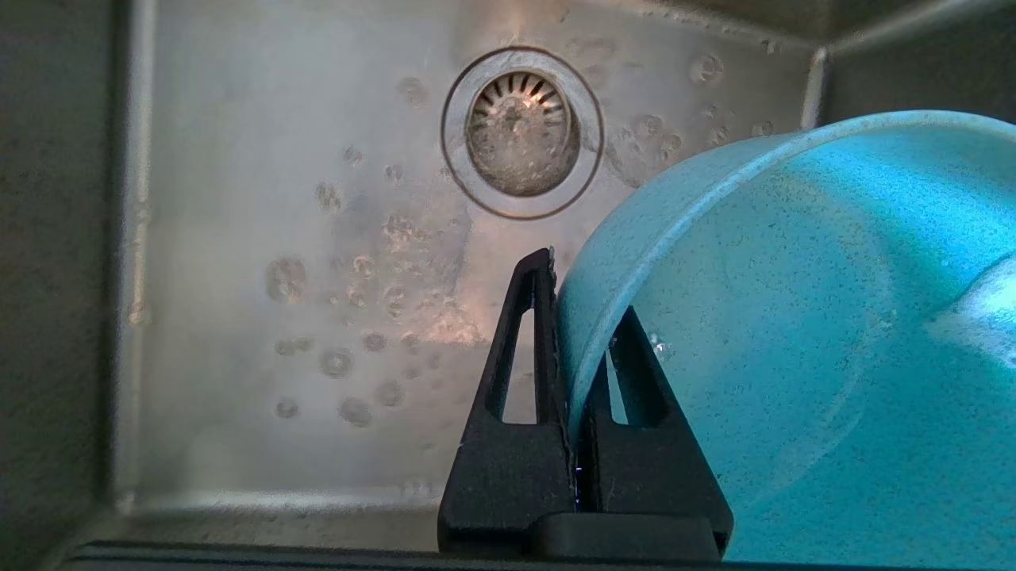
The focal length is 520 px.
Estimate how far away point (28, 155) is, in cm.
22.3
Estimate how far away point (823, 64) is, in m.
0.394
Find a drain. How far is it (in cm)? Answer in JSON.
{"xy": [520, 125], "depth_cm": 34.8}
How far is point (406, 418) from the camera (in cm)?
33.8
